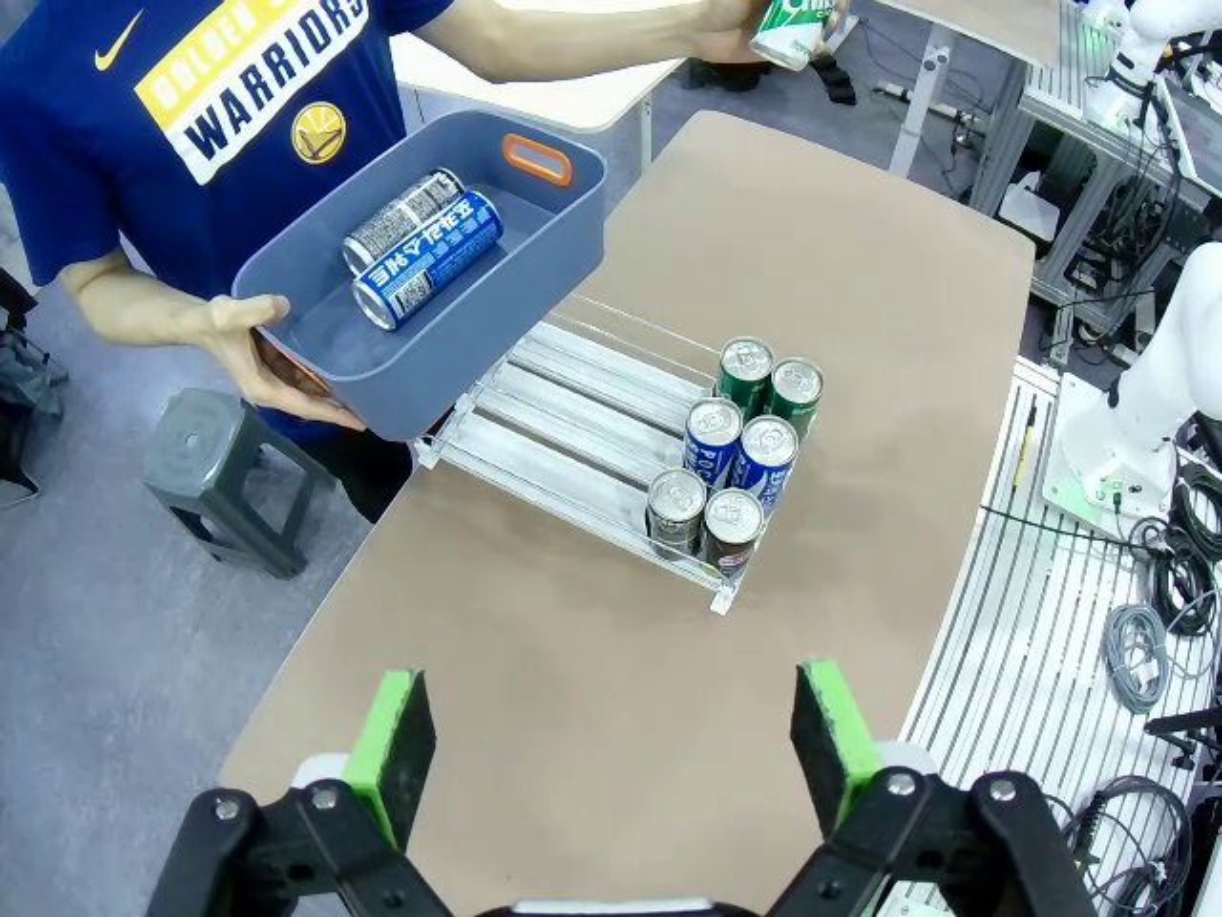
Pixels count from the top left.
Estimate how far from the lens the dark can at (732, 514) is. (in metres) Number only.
0.593
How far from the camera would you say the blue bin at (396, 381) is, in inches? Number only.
17.6
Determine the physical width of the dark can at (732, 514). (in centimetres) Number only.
5.0
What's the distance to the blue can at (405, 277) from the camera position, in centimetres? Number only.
50.7
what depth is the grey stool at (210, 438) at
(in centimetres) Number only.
133.5
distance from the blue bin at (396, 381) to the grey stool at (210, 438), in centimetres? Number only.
115.3
